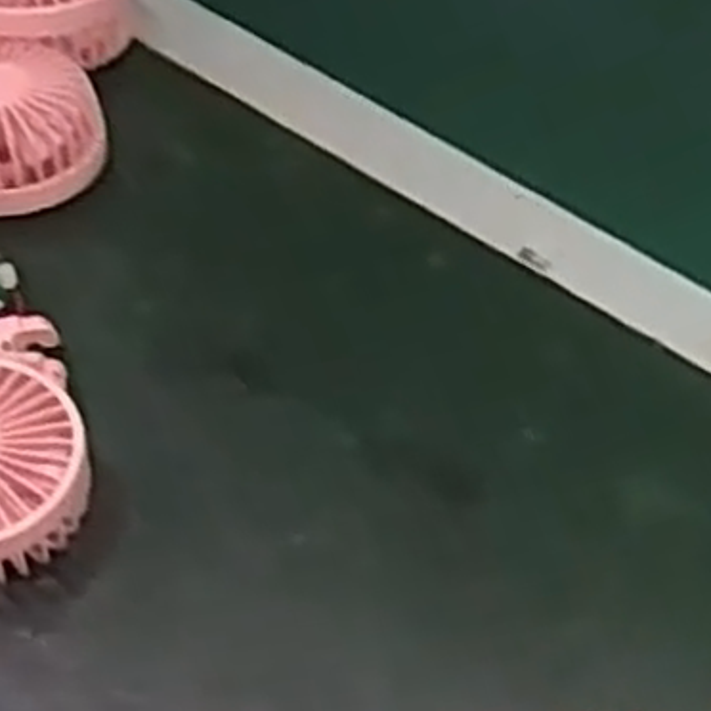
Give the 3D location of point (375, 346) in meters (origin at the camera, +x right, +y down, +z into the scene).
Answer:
(0.009, -0.004, 0.631)

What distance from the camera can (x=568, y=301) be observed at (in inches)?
25.41

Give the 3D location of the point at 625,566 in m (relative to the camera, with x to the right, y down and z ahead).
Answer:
(0.106, 0.083, 0.560)

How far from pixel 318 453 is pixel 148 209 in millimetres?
154

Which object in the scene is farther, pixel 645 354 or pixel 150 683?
pixel 645 354

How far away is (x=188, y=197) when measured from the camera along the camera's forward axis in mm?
679

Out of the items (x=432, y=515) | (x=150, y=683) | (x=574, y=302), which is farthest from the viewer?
(x=574, y=302)

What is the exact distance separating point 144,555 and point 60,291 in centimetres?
13.2

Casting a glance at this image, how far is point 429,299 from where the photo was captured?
644mm

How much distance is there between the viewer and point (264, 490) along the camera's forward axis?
584 mm

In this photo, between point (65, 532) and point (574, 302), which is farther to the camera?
point (574, 302)

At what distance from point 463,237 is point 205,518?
0.612 ft

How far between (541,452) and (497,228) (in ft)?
0.400

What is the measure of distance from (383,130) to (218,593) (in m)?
0.271

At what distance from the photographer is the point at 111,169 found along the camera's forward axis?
0.684 meters

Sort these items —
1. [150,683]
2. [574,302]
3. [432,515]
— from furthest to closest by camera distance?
[574,302] → [432,515] → [150,683]

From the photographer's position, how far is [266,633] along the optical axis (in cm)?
54.3

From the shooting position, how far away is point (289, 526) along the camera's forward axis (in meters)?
0.571

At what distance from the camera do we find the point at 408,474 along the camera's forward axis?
23.25 inches

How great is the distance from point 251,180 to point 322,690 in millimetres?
267

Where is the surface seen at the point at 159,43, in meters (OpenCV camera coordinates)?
(-0.100, -0.159, 0.751)

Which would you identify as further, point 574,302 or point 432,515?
point 574,302

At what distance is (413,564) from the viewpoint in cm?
56.2
